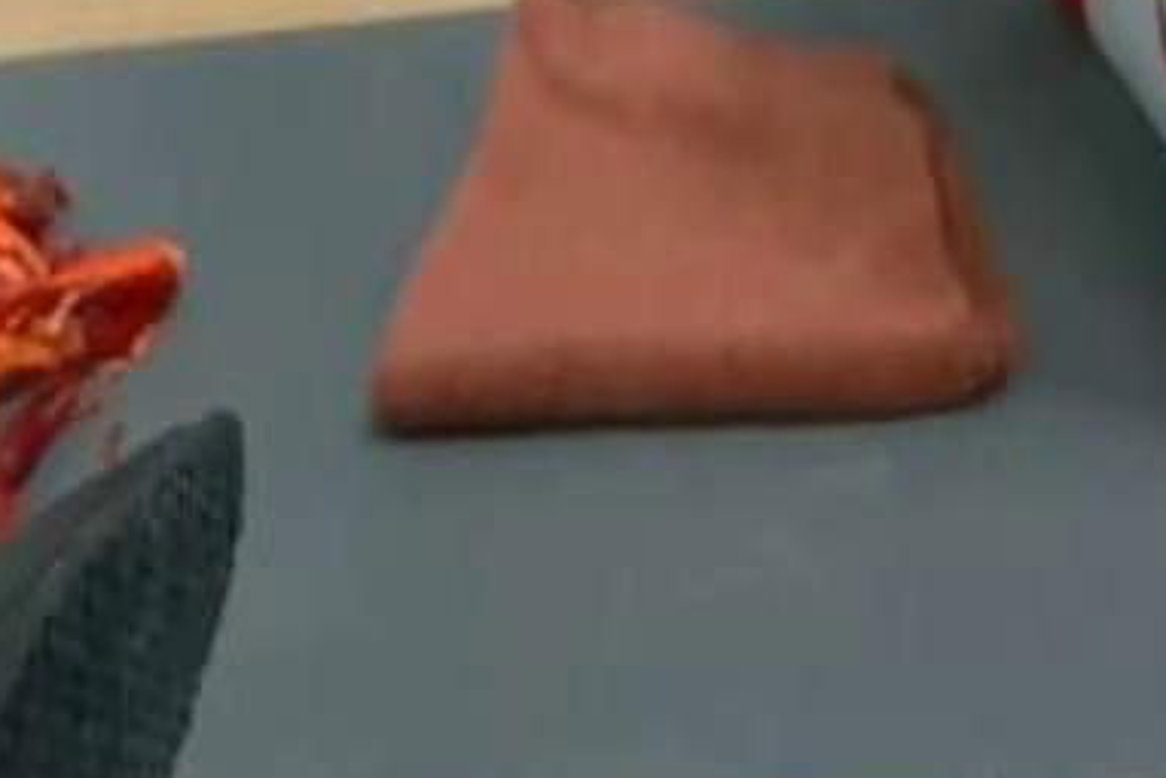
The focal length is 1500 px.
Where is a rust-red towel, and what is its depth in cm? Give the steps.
Location: (700, 224)
Endpoints: (442, 209), (964, 189)
Span in the image = √((964 − 442)² + (209 − 189)²) = 522 px
Actual span ≈ 13.9 cm
Depth = focal length × actual span ÷ span in the image = 1500 × 13.9 ÷ 522 = 39.9 cm
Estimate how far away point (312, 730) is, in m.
0.277
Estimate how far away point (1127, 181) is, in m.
0.433
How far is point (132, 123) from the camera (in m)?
0.532
